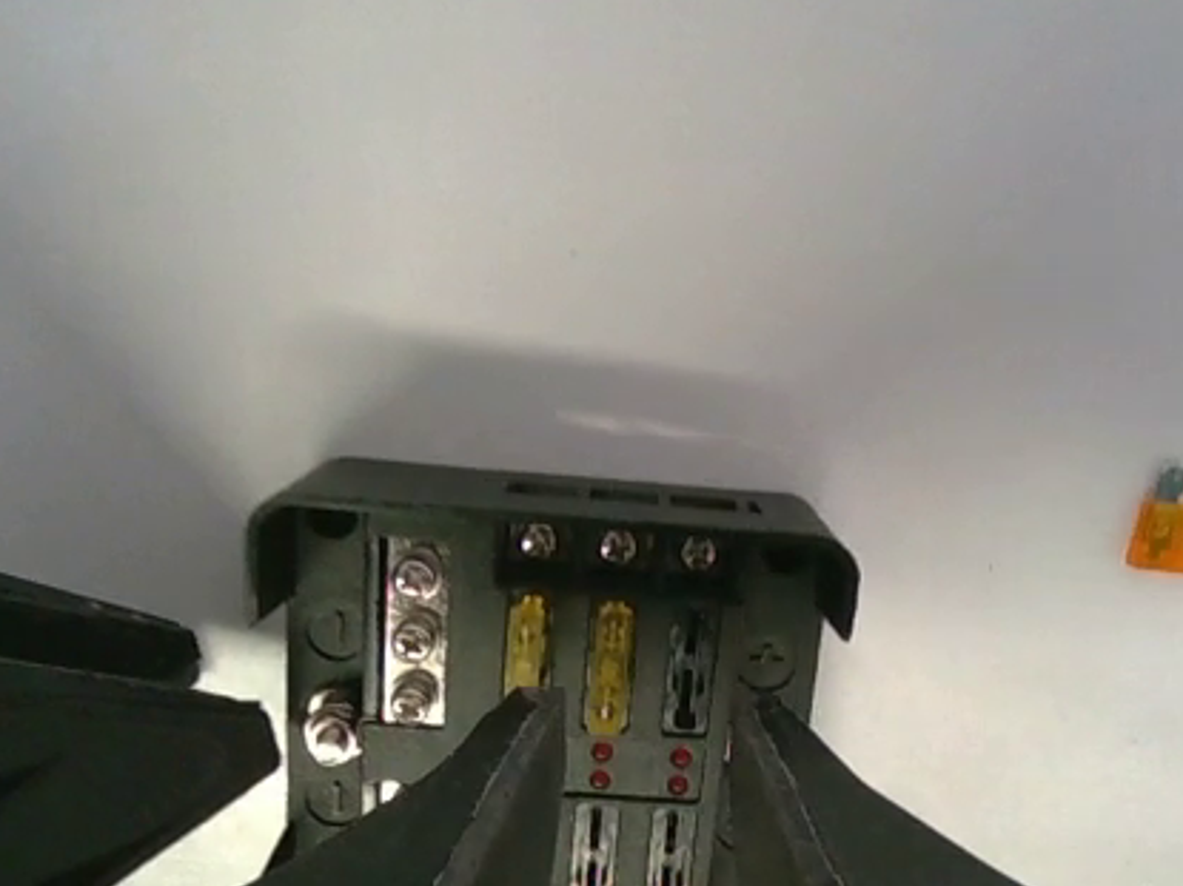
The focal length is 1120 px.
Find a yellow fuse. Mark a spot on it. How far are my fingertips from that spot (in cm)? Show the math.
Where the fingertips would meet: pixel (624, 715), depth ≈ 14.9 cm
Yellow fuse: pixel (611, 645), depth ≈ 17.1 cm
Forward = object depth - fingertip depth = 17.1 - 14.9 = 2.2 cm
Right of the fingertips ≈ -0.3 cm
Down from the fingertips ≈ -0.8 cm
Total distance = √(forward² + right² + down²) = √(2.2² + (-0.3)² + (-0.8)²) = 2.4 cm
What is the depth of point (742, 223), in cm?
17.8
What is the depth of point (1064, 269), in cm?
18.2
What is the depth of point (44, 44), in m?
0.167
